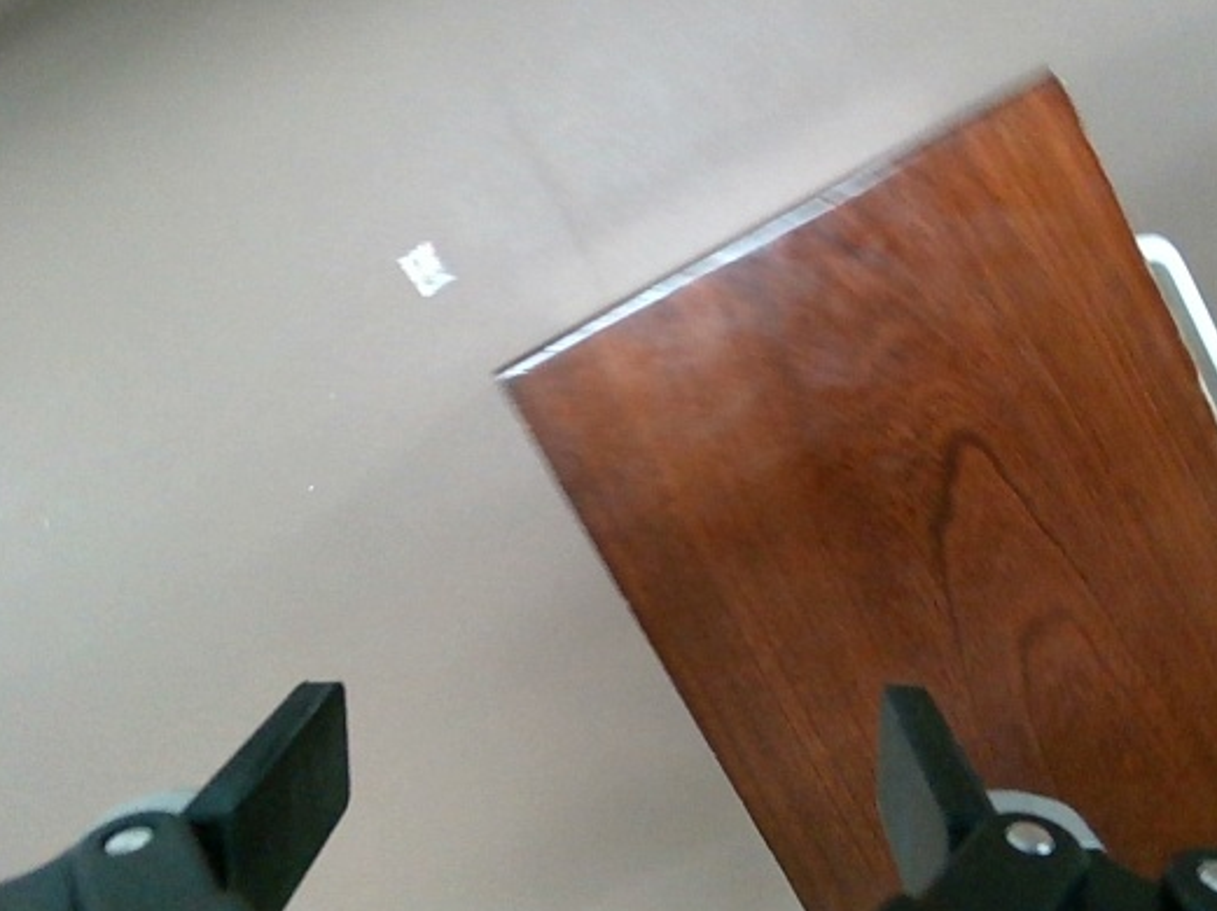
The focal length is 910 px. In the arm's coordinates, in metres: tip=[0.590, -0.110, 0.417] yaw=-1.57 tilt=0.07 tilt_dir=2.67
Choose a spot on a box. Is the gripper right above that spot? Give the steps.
Box: at (972, 517)
Where the gripper would land: (665, 437)
Error right in the image ≈ 0.127 m
Error up in the image ≈ -0.036 m
Image right, in the arm's axes = (cos(yaw), sin(yaw)) = (cos(-1.57), sin(-1.57)) = (0.001, -1.000)
Image up, in the arm's axes = (-sin(yaw), cos(yaw)) = (1.000, 0.001)
Move = error right * image right + error up * image up = 0.127 * (0.001, -1.000) + (-0.036) * (1.000, 0.001) = (-0.036, -0.127) m
Target = tip + move = (0.590, -0.110) + (-0.036, -0.127) = (0.554, -0.237) m
Distance to move = sqrt((-0.036)^2 + (-0.127)^2) = 0.132 m
Lined up (within 0.02 m)? 0.132 >= 0.02, so no
